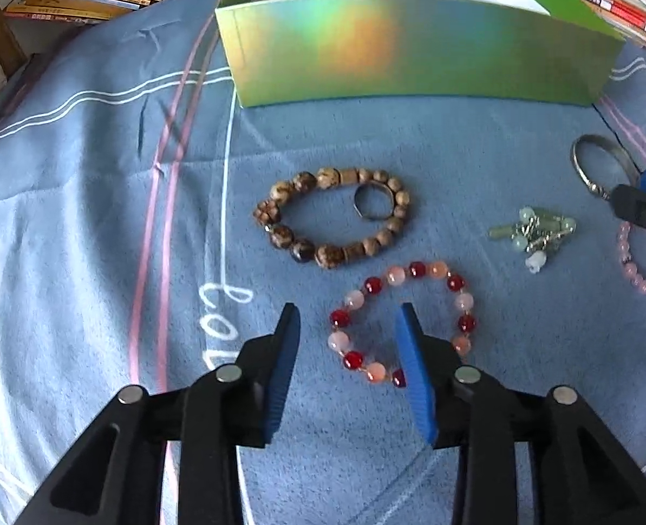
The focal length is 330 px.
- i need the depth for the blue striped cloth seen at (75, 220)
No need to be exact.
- 0.17 m
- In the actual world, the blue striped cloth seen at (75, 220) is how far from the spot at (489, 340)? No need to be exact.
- 0.24 m
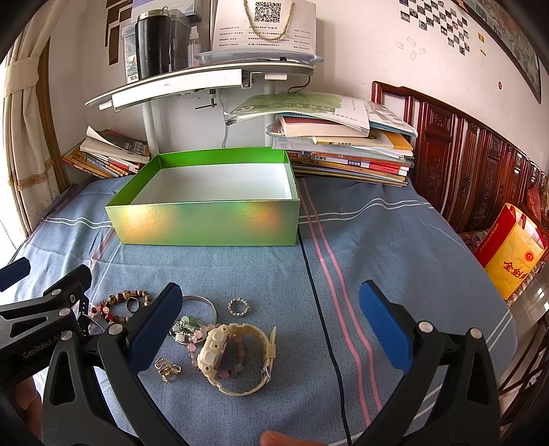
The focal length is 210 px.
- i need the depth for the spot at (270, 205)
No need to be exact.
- 0.24 m
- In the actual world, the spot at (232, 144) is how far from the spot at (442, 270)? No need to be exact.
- 0.62 m
